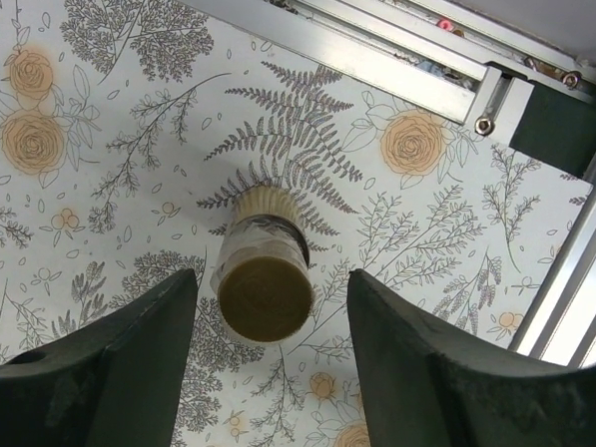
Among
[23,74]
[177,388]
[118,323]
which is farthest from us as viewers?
[23,74]

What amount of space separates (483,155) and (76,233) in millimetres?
267

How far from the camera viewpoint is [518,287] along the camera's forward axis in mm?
300

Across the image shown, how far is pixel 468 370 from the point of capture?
0.06 meters

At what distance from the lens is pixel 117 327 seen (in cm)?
9.2

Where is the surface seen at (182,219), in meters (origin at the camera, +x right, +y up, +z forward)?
(-0.075, 0.003, 0.274)

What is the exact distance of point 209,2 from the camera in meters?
0.26

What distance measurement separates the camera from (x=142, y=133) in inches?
10.36

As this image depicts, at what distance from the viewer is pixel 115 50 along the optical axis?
0.832ft

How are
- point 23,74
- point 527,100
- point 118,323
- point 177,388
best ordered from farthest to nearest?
point 527,100 > point 23,74 > point 177,388 > point 118,323

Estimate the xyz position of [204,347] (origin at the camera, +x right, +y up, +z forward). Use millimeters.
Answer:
(-64, -85, 291)

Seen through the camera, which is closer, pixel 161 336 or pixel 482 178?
pixel 161 336

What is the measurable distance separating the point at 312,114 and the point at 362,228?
8.0 cm

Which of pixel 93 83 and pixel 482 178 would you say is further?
pixel 482 178

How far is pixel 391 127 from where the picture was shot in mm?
275

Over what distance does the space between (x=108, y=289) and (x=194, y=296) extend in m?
0.16

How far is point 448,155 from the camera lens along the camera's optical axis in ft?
0.92

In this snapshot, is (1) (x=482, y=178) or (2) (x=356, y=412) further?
(2) (x=356, y=412)

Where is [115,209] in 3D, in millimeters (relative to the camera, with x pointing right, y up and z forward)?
(-117, 9, 270)

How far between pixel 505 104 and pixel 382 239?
0.404ft

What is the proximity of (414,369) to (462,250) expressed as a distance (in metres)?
0.23

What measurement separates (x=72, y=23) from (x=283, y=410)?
0.29 m

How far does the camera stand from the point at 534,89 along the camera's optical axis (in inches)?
11.64
